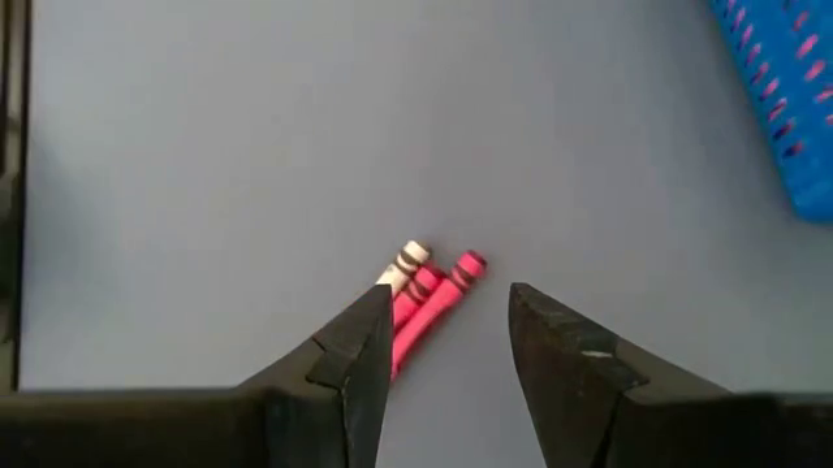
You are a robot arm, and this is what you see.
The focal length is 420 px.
> Relative to the photo, should the blue tray at (776, 30) be pushed down or up so it arrives at the pink crayon at (470, 268)?
down
> Someone wants to drag the blue tray at (776, 30) to the pink crayon at (470, 268). Do they drag it right or left in the picture?
left
